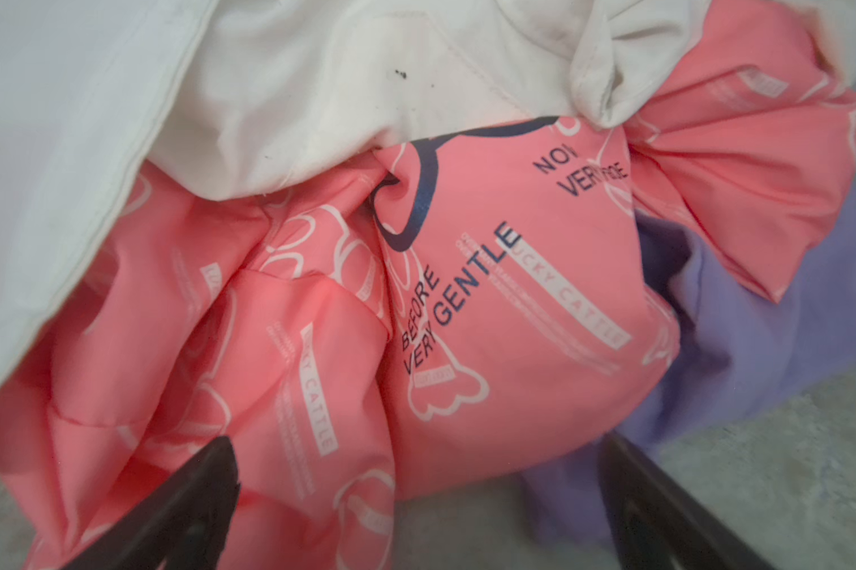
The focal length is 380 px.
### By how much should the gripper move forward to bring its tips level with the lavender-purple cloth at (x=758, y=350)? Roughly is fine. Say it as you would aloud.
Five centimetres.

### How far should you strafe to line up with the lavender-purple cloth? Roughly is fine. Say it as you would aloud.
Right thirteen centimetres.

